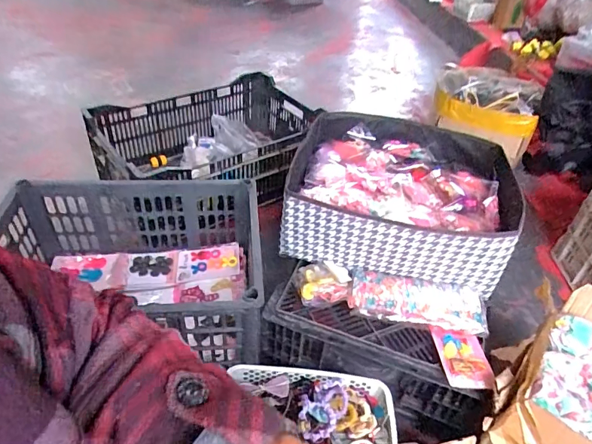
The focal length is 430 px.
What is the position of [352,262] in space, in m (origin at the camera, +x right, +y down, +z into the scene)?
(0.106, 0.076, 0.808)

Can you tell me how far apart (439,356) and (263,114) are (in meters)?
1.09

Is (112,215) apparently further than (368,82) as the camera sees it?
No

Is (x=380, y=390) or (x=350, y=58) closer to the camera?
(x=380, y=390)

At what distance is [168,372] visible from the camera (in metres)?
0.25

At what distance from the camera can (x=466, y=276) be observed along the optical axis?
76.7 cm

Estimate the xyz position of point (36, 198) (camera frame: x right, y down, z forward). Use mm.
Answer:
(-554, -51, 915)

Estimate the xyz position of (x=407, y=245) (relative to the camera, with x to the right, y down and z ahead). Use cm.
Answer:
(18.9, 4.0, 72.8)

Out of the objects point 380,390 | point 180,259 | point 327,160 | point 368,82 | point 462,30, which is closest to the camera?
point 380,390

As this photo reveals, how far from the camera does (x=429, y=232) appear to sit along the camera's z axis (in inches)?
27.07

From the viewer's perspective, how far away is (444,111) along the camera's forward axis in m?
1.29

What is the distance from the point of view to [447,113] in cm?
129.9

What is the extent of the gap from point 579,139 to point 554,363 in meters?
0.92

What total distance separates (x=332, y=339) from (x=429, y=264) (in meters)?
0.22

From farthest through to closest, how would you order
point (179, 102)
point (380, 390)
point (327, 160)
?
point (179, 102) → point (327, 160) → point (380, 390)

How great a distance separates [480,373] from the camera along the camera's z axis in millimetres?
681

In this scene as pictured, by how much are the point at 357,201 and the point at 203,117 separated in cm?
91.3

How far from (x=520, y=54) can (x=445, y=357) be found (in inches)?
67.04

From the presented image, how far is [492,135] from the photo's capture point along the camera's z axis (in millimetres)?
1292

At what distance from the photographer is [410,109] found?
1981 millimetres

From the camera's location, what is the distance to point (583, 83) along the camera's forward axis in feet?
4.00

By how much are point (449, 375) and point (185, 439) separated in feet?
1.85

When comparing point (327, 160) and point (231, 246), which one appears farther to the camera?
point (231, 246)
